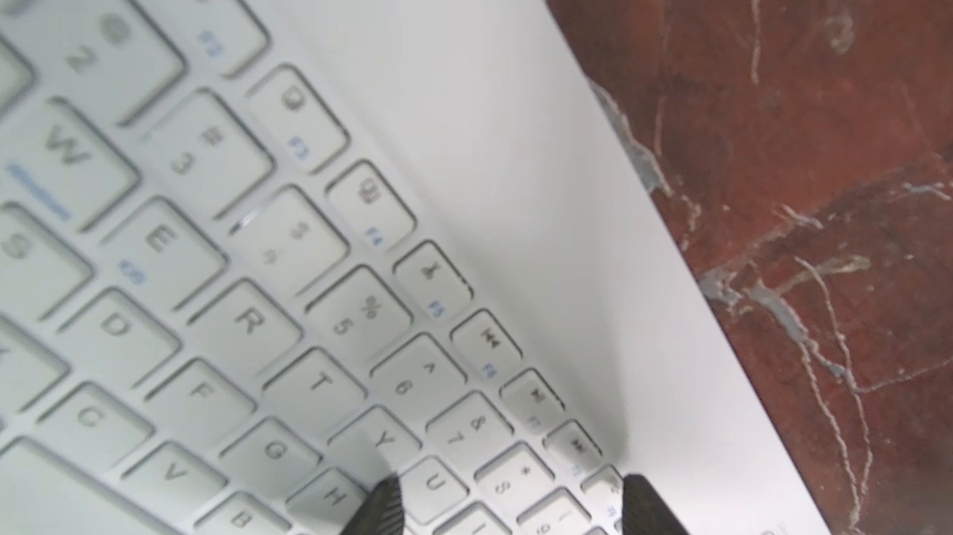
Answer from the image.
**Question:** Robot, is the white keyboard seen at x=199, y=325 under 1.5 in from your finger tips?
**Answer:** no

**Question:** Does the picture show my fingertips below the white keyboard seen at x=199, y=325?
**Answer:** yes

